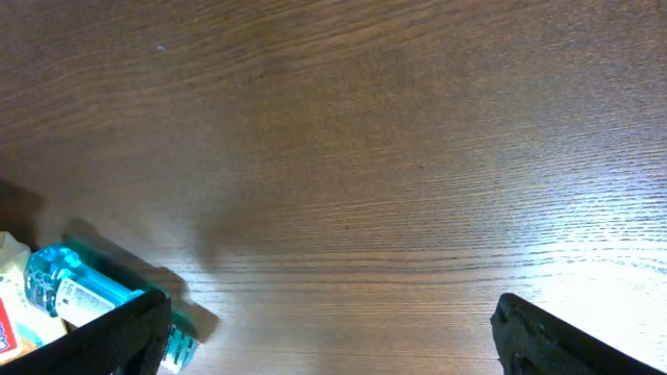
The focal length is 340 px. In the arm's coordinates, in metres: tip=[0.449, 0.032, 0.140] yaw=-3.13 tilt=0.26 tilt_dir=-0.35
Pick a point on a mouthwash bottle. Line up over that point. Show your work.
Mouthwash bottle: at (70, 291)
Spot straight below the gripper: (383, 169)
Gap right in the picture ≈ -0.278 m
Gap up in the picture ≈ -0.130 m
Picture right, in the arm's axes = (cos(yaw), sin(yaw)) = (cos(-3.13), sin(-3.13)) = (-1.000, -0.012)
Picture up, in the arm's axes = (-sin(yaw), cos(yaw)) = (0.012, -1.000)
Move = gap right · picture right + gap up · picture up = -0.278 · (-1.000, -0.012) + (-0.130) · (0.012, -1.000) = (0.276, 0.133) m
New position = tip + move = (0.449, 0.032) + (0.276, 0.133) = (0.725, 0.165) m
Distance to move = √(0.276² + 0.133²) = 0.306 m
Already lined up (within 0.02 m)? 0.306 ≥ 0.02, so no
